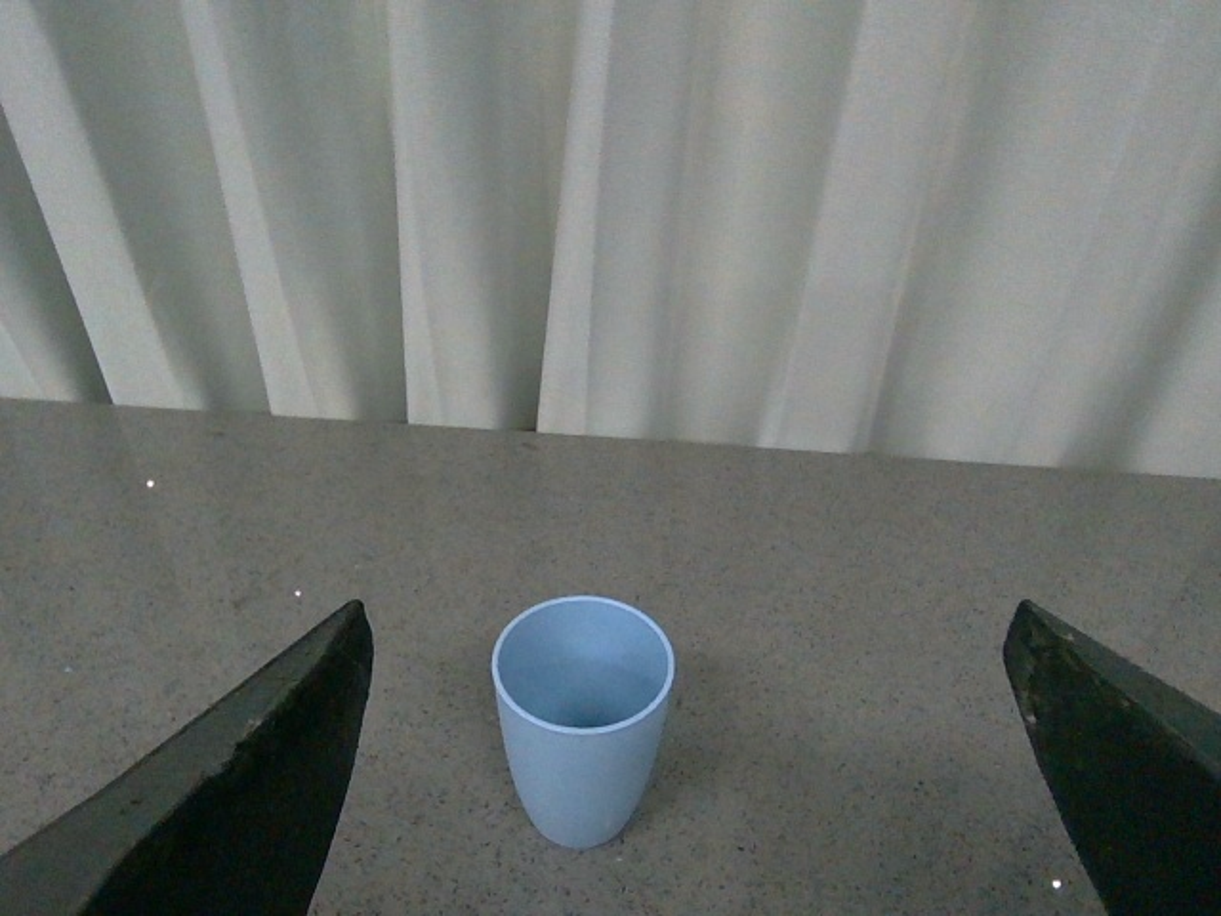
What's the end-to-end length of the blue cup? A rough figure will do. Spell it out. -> twelve centimetres
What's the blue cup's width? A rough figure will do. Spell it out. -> seven centimetres
